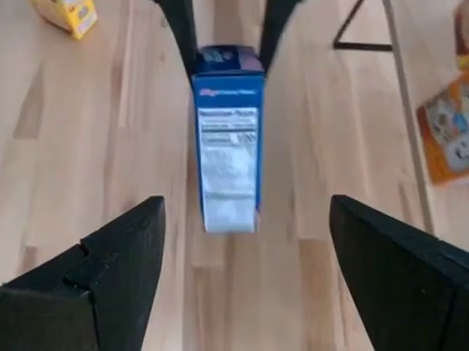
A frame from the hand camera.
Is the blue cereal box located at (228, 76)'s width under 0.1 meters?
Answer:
Yes
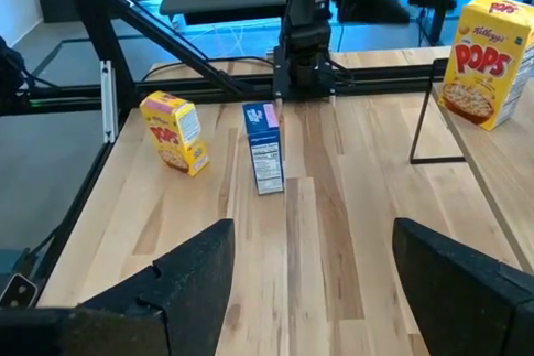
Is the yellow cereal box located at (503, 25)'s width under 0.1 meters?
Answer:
Yes
